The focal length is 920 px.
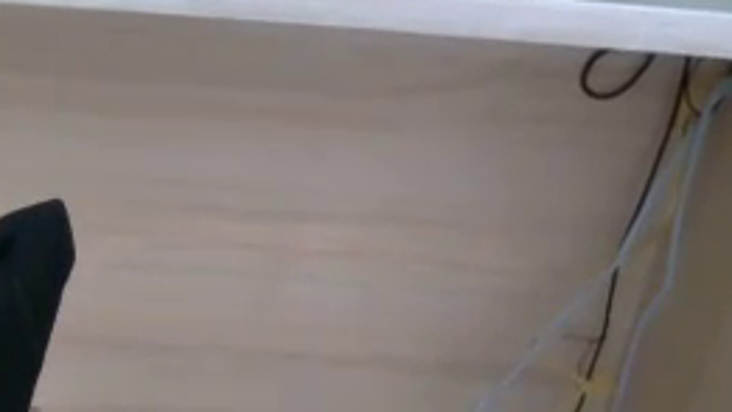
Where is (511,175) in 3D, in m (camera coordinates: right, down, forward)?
(0.148, -0.029, 0.933)

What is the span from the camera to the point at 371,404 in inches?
43.94

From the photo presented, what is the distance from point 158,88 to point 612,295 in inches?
20.66

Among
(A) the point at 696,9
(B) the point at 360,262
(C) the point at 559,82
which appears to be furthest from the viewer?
(B) the point at 360,262

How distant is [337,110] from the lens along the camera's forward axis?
2.935ft

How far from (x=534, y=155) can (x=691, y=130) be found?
0.494 feet

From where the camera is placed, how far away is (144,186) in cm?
94.0

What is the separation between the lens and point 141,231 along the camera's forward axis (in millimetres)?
973

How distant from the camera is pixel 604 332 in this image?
1.02 metres

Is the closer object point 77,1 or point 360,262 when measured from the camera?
point 77,1

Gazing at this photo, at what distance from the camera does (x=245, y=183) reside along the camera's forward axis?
938mm

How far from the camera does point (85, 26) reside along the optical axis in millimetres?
846

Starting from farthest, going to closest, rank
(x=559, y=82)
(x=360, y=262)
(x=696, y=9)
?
(x=360, y=262) > (x=559, y=82) > (x=696, y=9)

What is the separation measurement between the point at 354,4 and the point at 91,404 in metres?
0.90

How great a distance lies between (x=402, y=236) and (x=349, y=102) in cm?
16.8

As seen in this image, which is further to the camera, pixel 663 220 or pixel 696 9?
pixel 663 220

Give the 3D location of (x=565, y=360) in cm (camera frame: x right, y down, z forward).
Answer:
(23.2, 18.2, 105.5)

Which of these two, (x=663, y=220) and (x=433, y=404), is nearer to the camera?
(x=663, y=220)

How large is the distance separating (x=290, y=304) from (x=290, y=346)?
2.56 inches

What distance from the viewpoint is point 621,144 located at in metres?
0.91

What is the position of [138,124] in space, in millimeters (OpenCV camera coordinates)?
(-223, -77, 900)

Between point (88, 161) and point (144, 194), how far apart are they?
65 millimetres

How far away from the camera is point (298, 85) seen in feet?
2.88
